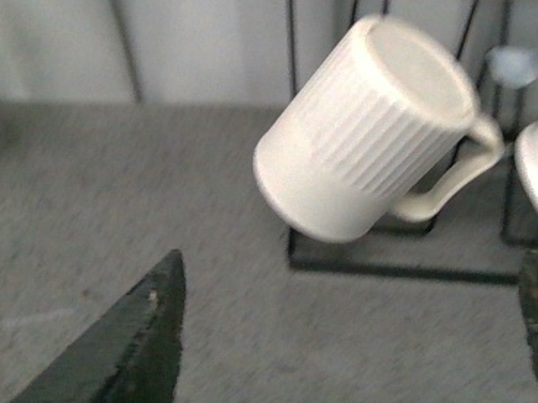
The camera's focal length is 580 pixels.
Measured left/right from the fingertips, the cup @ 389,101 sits 33 mm to the right.
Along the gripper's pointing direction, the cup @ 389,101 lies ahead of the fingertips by 152 mm.
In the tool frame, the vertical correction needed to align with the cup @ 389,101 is 46 mm down.
